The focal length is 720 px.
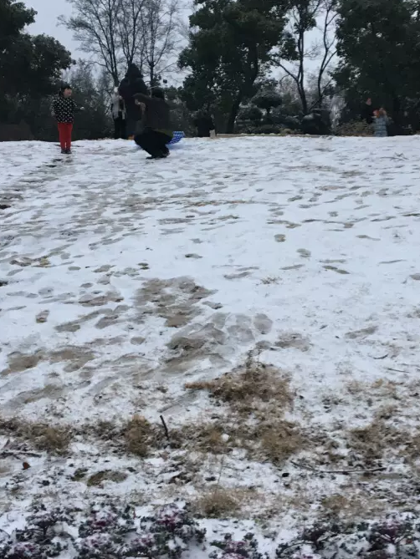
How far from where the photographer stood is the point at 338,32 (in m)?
27.3

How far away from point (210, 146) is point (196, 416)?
39.0 feet

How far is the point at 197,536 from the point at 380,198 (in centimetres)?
625

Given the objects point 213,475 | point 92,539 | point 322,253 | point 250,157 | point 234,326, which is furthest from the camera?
point 250,157

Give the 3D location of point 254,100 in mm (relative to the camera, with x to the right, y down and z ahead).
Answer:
(1714, -6812, 26887)

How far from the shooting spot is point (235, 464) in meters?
3.50

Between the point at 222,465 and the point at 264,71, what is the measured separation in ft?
87.9

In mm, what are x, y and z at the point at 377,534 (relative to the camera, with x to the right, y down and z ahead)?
(664, 1004, 2828)

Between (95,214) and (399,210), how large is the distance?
3.56 meters

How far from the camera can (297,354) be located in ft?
14.5

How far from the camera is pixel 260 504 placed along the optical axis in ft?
10.5

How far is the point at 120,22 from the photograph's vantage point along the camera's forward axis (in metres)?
30.9

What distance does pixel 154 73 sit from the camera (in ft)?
104

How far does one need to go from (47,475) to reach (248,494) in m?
0.99

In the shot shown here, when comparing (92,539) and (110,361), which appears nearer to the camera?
(92,539)

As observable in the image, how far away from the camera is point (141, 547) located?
2.89 meters

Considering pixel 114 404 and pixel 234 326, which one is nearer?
pixel 114 404

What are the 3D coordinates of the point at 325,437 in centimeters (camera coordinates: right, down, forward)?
(58, 80, 362)

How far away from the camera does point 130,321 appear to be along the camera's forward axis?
16.9 ft

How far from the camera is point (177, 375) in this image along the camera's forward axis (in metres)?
4.34

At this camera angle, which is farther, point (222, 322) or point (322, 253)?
point (322, 253)

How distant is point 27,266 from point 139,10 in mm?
26839

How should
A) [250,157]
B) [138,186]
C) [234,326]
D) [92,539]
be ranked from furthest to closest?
[250,157], [138,186], [234,326], [92,539]
